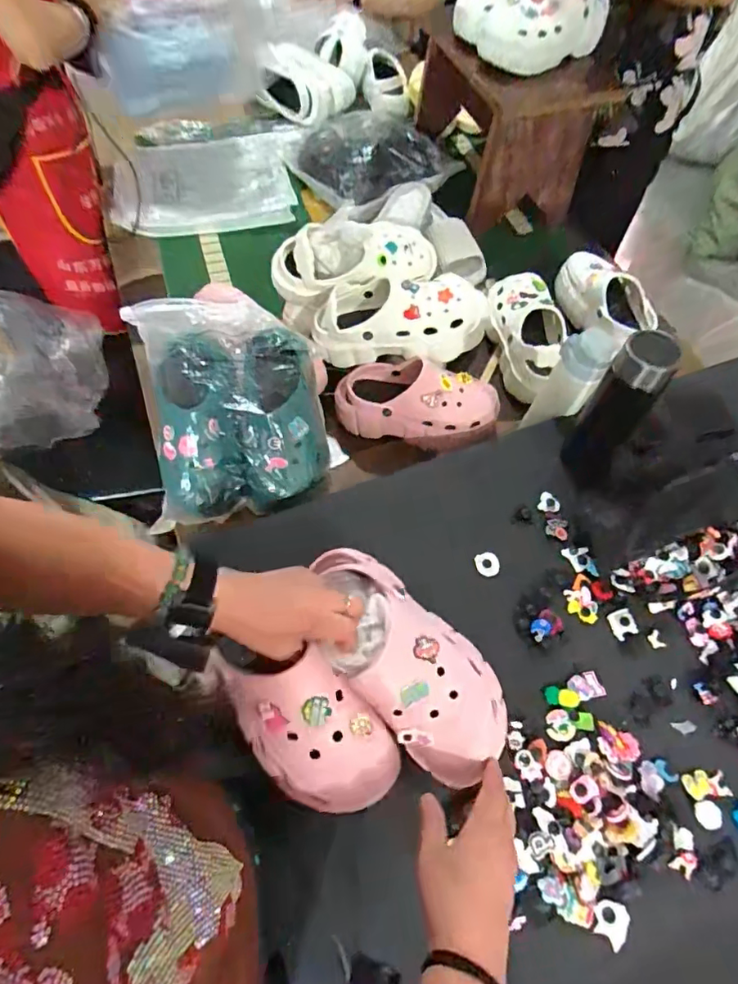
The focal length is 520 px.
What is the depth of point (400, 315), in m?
0.787
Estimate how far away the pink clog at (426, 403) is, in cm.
84.0
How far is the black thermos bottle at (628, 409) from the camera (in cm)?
63.8
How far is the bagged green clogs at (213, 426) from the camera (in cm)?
76.8
